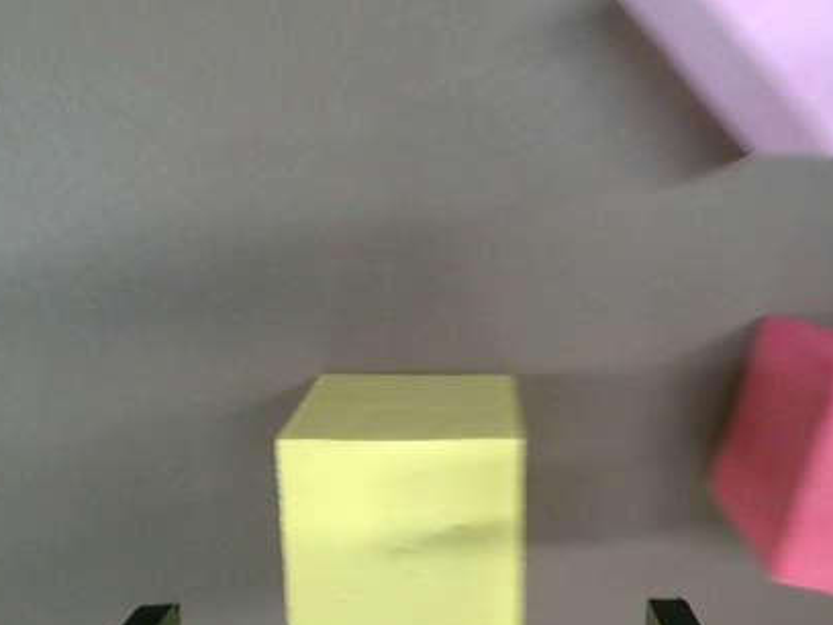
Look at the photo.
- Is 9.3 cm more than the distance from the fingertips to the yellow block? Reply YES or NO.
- YES
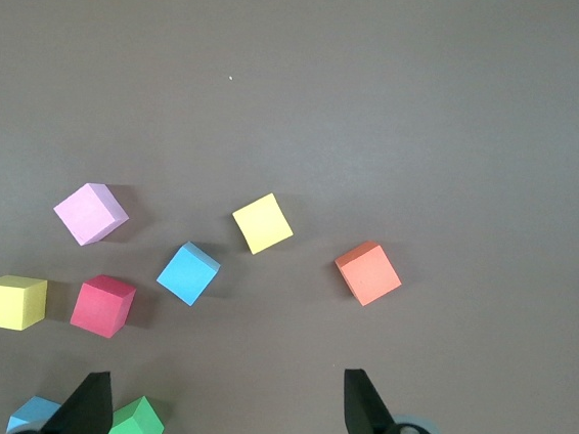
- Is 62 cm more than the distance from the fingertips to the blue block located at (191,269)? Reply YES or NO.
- YES
